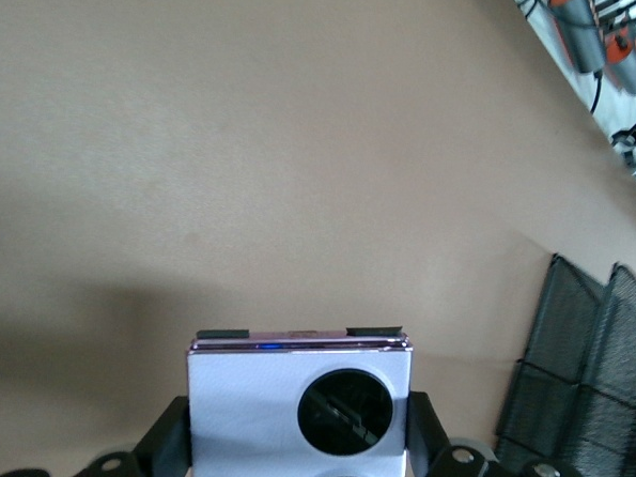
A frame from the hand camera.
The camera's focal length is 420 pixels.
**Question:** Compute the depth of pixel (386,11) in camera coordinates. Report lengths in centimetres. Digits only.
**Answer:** 29.9

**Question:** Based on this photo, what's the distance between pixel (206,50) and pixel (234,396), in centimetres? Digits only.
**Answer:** 18.6

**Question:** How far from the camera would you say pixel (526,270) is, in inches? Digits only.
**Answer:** 18.0

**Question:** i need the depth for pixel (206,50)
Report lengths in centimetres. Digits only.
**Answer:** 23.1

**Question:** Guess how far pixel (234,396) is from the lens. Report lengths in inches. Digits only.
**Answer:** 5.2

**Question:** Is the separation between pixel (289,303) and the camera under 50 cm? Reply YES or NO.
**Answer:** YES.

